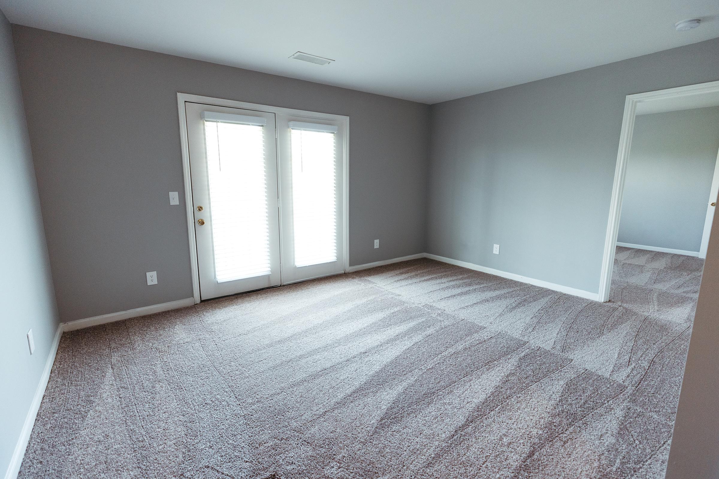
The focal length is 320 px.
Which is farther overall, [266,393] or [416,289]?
[416,289]

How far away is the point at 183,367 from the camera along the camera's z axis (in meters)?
2.36

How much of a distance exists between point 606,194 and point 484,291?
1641 millimetres

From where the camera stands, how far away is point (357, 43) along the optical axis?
2789 millimetres

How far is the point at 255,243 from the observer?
3.72m

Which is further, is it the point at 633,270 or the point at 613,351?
the point at 633,270

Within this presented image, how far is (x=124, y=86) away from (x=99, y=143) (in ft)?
1.79

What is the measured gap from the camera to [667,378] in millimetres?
2207

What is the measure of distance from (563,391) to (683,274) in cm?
415

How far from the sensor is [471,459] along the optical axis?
1590 millimetres

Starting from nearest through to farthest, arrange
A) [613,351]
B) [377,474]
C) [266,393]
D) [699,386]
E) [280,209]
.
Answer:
[699,386], [377,474], [266,393], [613,351], [280,209]

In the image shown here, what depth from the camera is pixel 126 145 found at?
2.92 metres

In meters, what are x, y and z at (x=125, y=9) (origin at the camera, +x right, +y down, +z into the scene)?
(-1.59, -1.57, 2.21)

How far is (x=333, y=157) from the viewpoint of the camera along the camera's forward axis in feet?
13.9

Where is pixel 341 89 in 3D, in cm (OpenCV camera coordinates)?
(-23, -194, 421)

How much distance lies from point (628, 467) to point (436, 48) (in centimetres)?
315

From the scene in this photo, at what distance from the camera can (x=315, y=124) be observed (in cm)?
397

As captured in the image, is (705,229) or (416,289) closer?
(416,289)

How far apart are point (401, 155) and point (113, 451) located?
14.8 feet

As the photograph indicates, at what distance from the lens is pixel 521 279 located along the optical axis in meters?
4.30

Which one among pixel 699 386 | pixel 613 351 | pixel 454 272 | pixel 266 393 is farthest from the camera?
pixel 454 272

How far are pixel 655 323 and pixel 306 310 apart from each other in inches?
131

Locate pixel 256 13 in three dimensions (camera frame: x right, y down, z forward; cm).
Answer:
(-72, -159, 229)
